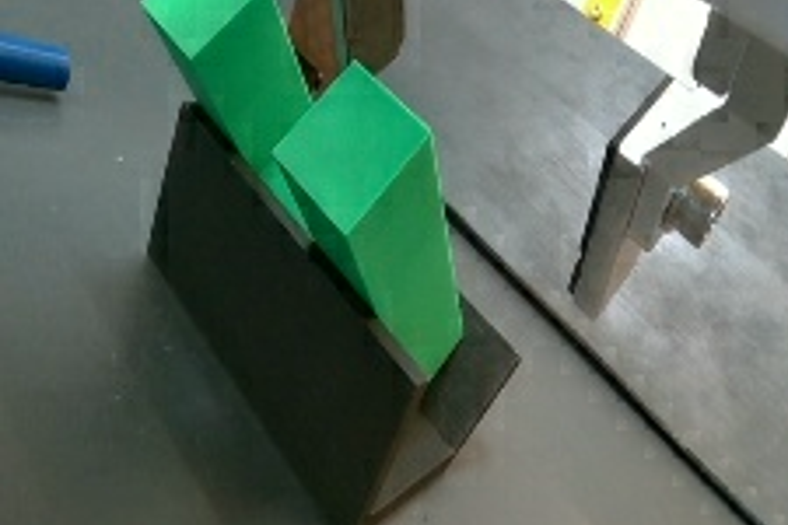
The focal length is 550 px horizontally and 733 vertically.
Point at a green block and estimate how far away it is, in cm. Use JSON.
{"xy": [362, 173], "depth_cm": 13.5}
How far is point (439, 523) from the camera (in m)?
0.189
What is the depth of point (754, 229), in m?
0.375
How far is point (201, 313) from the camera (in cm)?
19.2
